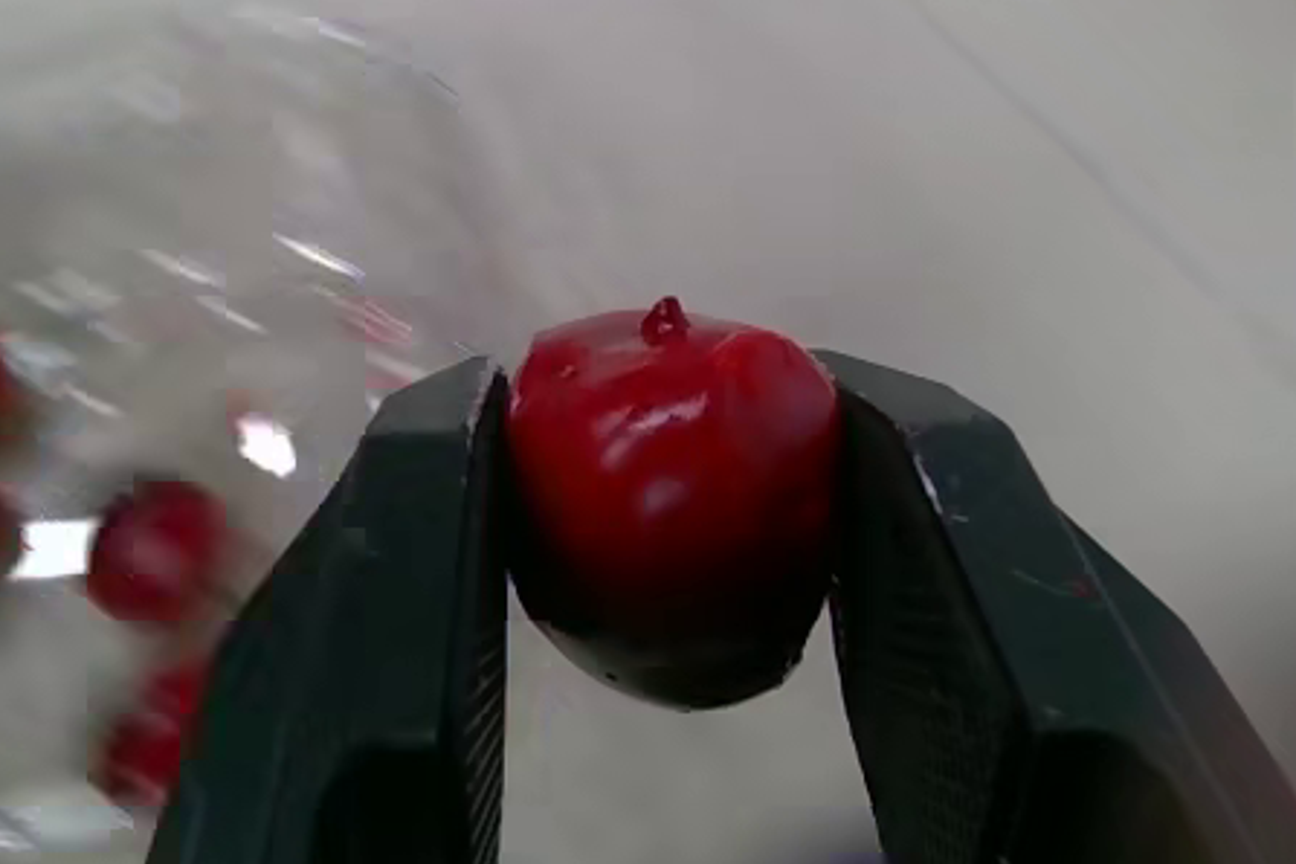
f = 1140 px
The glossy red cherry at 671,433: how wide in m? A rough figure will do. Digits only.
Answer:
0.02
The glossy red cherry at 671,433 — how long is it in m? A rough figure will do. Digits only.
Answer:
0.03
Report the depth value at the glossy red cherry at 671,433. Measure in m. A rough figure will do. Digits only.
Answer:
0.08
